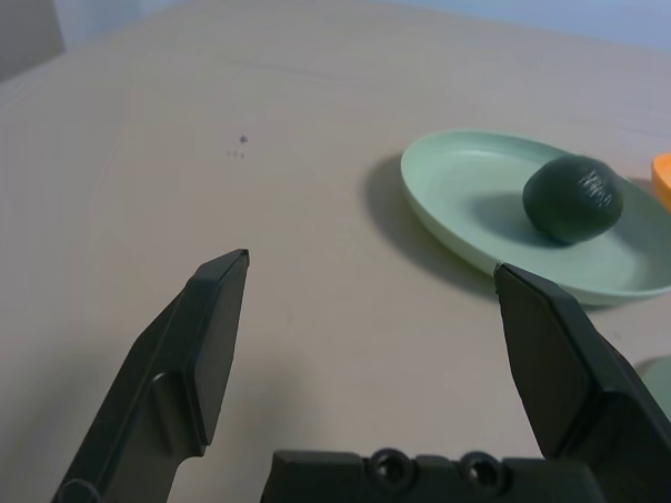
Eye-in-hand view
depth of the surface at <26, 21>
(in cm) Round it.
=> About 56cm.
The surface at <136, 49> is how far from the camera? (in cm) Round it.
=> About 44cm.
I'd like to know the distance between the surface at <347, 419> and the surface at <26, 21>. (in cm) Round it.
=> About 67cm.
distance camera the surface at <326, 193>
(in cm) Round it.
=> About 28cm.
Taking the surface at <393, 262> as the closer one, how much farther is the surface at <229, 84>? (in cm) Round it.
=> About 16cm.
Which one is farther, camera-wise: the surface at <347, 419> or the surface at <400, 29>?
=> The surface at <400, 29>.
